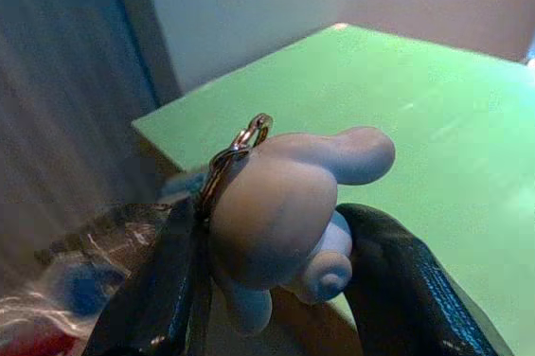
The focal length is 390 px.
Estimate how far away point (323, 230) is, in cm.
7.8
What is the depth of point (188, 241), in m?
0.074
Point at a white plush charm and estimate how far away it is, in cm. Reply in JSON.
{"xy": [278, 233], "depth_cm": 7.4}
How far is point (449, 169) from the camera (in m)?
0.409
